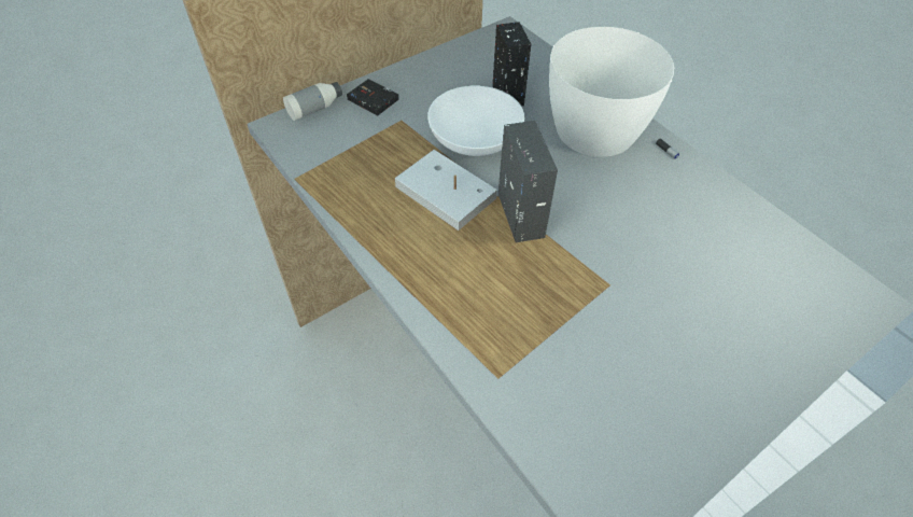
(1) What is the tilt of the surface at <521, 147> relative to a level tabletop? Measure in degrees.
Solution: 0
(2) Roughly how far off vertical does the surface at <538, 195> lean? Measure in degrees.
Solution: 0
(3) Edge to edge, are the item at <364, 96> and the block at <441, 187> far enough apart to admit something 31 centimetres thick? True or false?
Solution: false
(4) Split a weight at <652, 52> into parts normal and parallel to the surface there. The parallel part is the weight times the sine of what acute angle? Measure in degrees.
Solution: 87
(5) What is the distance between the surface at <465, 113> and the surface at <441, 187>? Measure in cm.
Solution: 23
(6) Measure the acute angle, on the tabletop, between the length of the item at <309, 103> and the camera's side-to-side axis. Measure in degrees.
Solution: 36
